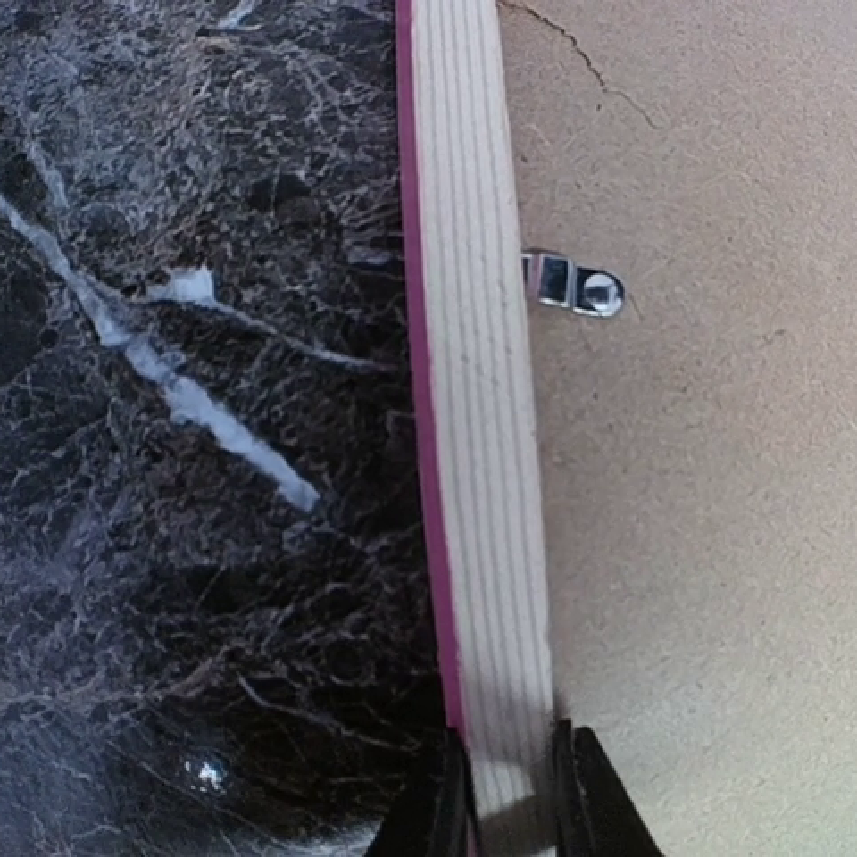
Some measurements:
**What planar nudge makes the fingers point straight at the small metal clip at (593, 293)? Spell it out.**
One inch to the right; three inches up.

**Would the gripper still be short of the small metal clip at (593, 293) after advancing 3.1 inches in the direction it points? Return a boolean.**
False

